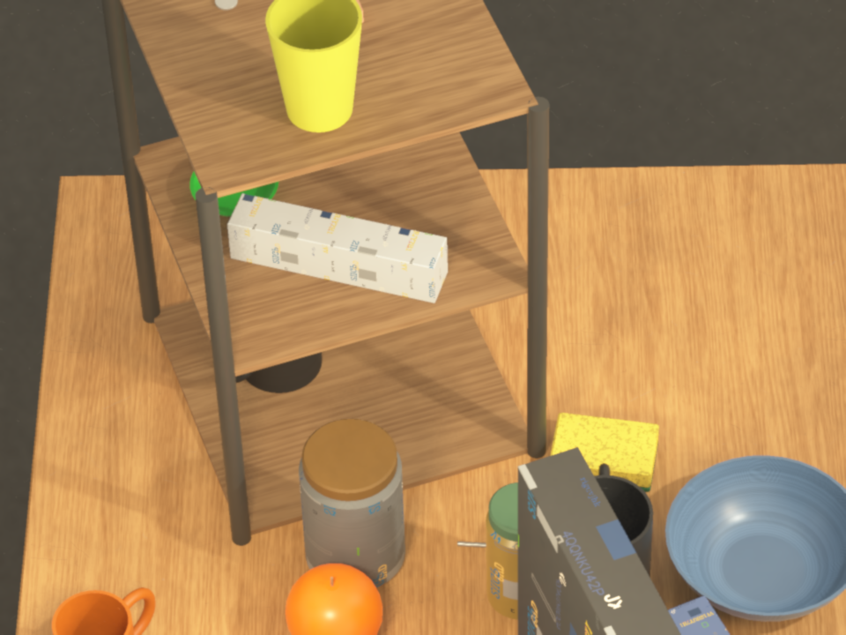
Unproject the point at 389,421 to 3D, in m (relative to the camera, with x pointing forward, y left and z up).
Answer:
(3.079, 0.031, -0.095)

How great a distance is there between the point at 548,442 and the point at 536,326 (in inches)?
7.25

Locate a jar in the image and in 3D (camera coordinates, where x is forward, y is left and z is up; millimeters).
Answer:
[352,499], at (2861, 60, -155)

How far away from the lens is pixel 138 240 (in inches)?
121.46

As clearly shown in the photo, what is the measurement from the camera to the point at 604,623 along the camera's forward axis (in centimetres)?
260.6

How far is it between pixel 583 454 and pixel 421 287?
0.851 ft

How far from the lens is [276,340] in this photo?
285.5cm

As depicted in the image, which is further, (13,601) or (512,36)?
(512,36)

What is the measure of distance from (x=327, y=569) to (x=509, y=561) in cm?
15.7

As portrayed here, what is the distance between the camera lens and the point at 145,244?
121.68 inches

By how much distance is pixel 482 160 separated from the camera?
13.693 ft

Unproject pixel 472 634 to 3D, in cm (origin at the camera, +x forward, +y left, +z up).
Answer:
(292.8, -4.3, -27.6)

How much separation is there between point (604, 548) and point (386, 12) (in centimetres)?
49.0

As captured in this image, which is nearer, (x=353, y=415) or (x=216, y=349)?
(x=216, y=349)

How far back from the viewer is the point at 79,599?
286.7 cm

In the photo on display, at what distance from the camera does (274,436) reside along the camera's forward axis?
3.071 m

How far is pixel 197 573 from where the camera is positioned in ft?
9.771

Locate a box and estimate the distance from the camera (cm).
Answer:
(337, 248), 286.3 cm

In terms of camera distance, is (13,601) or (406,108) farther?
(13,601)
